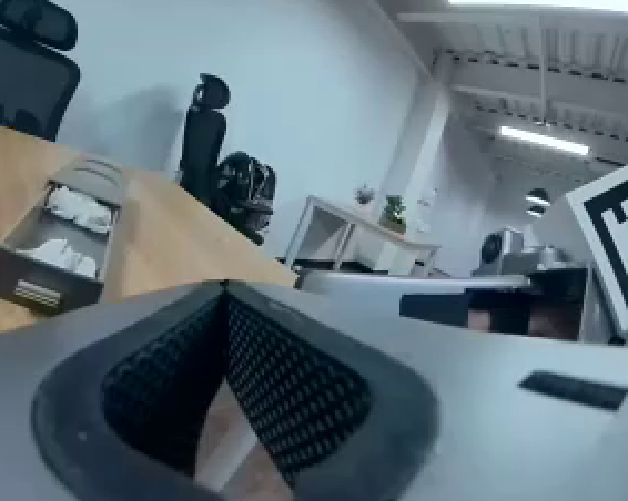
measured depth of the drawer at pixel (49, 249)	0.3 m
the surface at (391, 174) to the drawer at pixel (49, 249) dist	4.2 m
the surface at (416, 98) depth (from camera)	4.0 m
direct distance the surface at (416, 98)–the surface at (9, 3)	4.3 m
the surface at (440, 158) compared to the surface at (320, 54), nearer	the surface at (320, 54)
camera-to-surface at (391, 174) distance	4.2 m
the surface at (200, 225) camera depth	0.8 m
